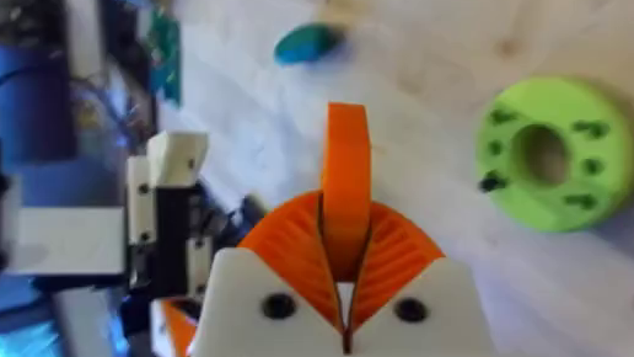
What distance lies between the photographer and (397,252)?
142 millimetres

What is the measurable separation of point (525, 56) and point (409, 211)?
0.152 metres

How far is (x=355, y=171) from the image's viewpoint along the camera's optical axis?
0.522 feet

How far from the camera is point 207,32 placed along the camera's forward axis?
2.262 feet

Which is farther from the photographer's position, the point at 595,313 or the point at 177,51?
the point at 177,51

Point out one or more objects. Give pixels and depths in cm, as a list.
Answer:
- small orange ribbed plastic wedge [345, 170]: 15.9 cm
- vegetable [306, 43]: 40.7 cm
- holder [175, 156]: 36.1 cm

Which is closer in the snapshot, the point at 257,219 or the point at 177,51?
the point at 257,219

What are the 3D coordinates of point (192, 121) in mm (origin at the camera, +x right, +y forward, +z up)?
(-221, 813, 102)

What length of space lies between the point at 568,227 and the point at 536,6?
12.8cm

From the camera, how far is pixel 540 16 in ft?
0.839

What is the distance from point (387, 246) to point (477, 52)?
0.200 meters

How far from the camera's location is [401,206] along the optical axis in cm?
37.7

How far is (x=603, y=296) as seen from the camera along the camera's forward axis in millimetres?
243

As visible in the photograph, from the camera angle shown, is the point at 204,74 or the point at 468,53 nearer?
the point at 468,53

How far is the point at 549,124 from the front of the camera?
239 millimetres

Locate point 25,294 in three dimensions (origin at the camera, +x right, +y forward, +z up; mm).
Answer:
(-1910, 3021, -765)

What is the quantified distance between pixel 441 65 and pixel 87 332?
314.6 centimetres

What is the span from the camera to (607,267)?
0.786 feet
